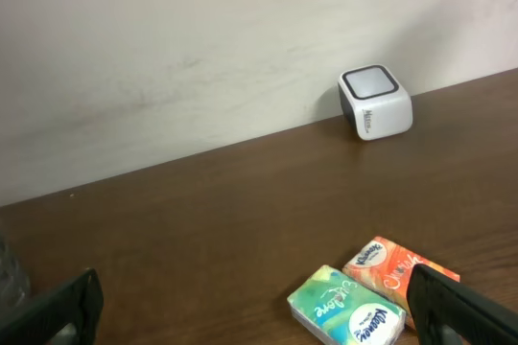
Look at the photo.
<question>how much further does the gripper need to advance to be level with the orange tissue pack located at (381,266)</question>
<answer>131 millimetres</answer>
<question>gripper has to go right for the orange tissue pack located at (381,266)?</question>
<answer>yes</answer>
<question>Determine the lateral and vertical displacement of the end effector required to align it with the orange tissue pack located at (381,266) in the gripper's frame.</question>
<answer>right: 107 millimetres, down: 115 millimetres</answer>
